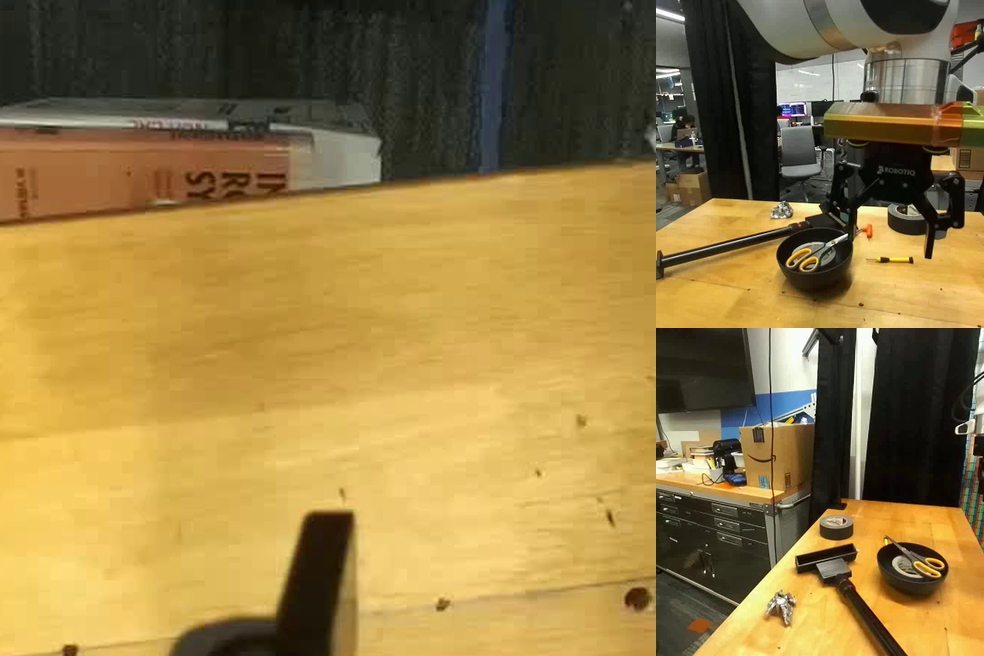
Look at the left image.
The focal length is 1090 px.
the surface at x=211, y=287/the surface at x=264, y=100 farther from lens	the surface at x=264, y=100
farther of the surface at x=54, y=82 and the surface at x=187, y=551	the surface at x=54, y=82
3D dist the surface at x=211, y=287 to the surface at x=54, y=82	93.7 centimeters
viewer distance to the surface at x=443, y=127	121.8 centimeters
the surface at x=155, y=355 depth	35.5 centimeters
